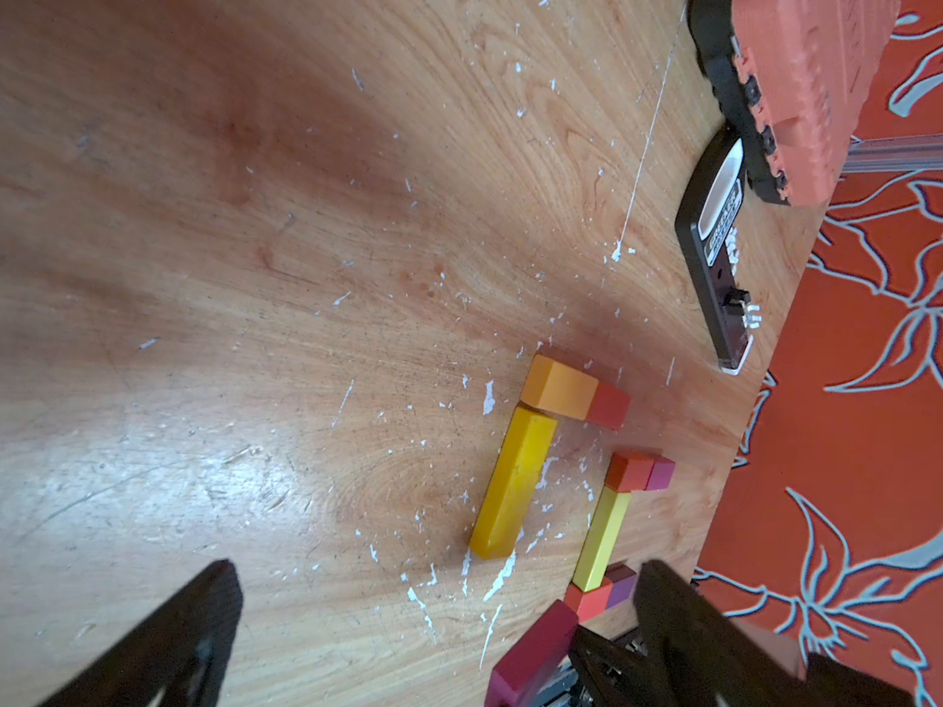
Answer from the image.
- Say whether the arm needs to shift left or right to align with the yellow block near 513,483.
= right
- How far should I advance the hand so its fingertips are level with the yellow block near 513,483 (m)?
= 0.125
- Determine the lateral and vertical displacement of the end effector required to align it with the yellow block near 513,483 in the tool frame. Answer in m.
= 0.048 right and 0.092 down
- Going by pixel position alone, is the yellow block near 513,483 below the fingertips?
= no
